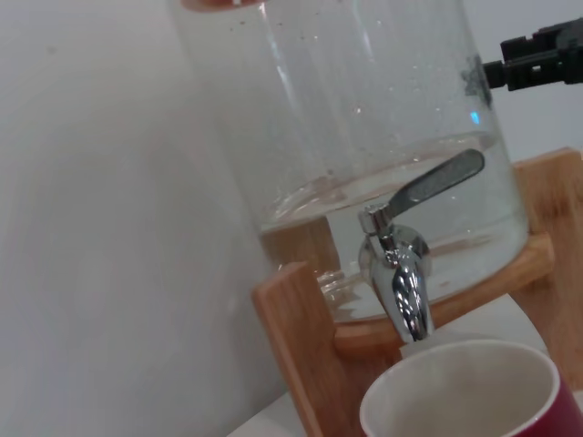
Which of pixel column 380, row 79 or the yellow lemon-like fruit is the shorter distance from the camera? can't see any yellow lemon-like fruit
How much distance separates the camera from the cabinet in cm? no cabinet visible
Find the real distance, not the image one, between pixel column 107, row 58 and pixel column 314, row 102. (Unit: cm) about 18.5 centimeters
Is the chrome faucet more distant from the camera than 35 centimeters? no
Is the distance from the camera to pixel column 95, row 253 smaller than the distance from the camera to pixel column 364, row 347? no
